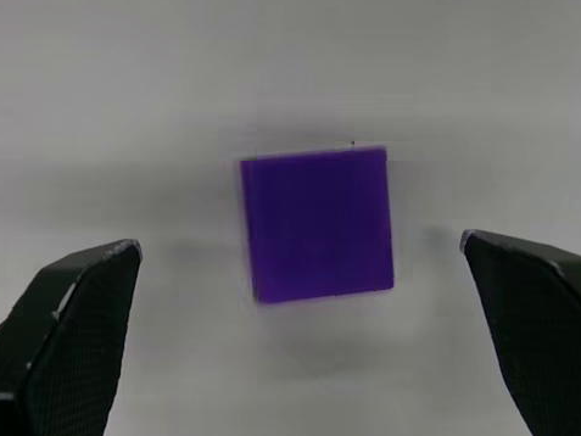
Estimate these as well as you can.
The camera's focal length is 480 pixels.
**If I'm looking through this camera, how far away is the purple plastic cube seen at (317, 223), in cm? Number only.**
10.7

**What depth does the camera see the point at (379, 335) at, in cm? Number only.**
11.6

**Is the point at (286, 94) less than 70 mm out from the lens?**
no

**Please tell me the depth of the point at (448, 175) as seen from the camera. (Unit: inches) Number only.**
4.7

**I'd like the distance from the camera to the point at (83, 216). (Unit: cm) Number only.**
10.9

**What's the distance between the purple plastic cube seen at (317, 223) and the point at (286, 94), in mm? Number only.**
32

